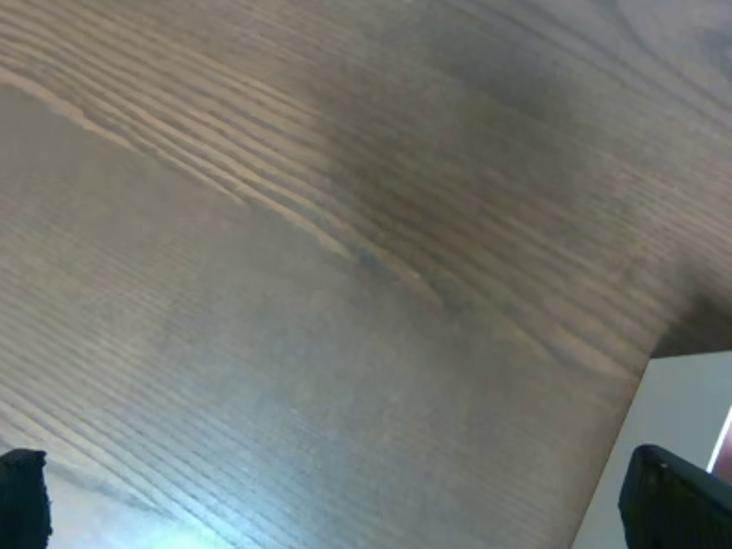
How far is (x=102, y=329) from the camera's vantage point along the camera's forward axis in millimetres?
351

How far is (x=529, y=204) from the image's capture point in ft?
1.277

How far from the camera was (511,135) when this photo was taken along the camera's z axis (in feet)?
1.304

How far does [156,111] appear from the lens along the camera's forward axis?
0.381 m

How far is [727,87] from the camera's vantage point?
0.418 m

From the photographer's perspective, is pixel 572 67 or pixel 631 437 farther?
pixel 572 67

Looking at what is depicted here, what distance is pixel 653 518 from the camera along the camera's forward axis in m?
0.085

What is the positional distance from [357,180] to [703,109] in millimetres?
237

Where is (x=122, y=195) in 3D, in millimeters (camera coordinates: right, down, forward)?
(-154, -50, 368)

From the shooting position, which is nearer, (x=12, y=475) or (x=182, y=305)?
(x=12, y=475)

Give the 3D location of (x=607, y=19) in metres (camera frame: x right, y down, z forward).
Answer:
(0.165, -0.175, 0.421)

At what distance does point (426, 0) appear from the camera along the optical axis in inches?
16.24

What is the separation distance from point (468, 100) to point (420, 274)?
12.2 centimetres

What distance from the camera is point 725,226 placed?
15.64 inches

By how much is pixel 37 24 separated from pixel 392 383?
0.334 meters

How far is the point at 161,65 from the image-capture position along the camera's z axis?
1.272 ft

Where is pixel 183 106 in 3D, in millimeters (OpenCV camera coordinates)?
(-119, -110, 383)

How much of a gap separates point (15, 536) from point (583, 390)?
1.105ft

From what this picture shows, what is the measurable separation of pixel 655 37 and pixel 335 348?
0.304 m

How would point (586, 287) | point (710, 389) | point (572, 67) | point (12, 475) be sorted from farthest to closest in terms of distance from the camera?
1. point (572, 67)
2. point (586, 287)
3. point (710, 389)
4. point (12, 475)

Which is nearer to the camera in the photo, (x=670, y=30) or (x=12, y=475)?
(x=12, y=475)

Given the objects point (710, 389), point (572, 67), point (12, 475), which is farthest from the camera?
point (572, 67)

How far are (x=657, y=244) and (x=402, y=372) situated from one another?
18.2cm
